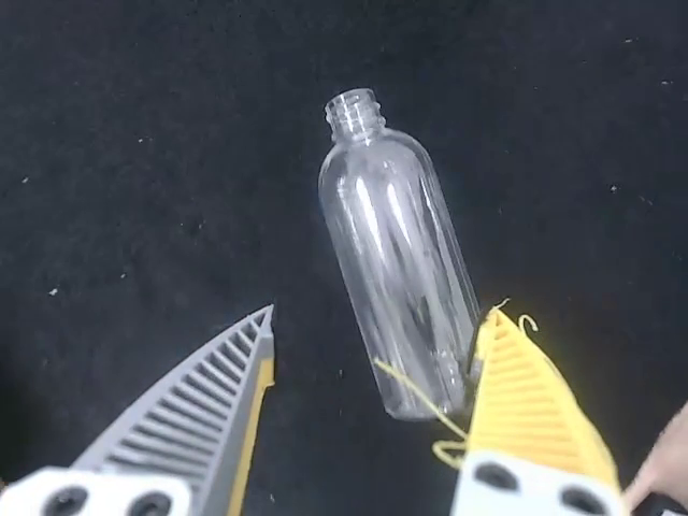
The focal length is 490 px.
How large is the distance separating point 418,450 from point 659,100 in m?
0.174

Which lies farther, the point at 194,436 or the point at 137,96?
the point at 137,96

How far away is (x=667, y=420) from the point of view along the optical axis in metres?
0.193

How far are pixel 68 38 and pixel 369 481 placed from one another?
0.227 meters

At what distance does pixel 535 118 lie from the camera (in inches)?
8.03

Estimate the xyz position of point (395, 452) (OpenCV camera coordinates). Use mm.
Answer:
(25, 80, 195)

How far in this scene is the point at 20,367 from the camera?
202 millimetres

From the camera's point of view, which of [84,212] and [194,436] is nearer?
[194,436]

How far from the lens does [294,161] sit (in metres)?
0.206

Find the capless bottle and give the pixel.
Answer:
(398,253)

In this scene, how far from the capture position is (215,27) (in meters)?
0.213

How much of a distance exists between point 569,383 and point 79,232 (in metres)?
0.210

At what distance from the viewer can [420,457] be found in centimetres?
19.4

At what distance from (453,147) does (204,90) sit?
0.109 metres

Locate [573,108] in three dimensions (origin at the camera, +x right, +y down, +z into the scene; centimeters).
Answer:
(10.0, -5.9, 20.4)

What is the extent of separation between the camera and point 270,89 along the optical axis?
8.26 inches

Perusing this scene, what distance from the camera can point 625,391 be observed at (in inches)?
7.63
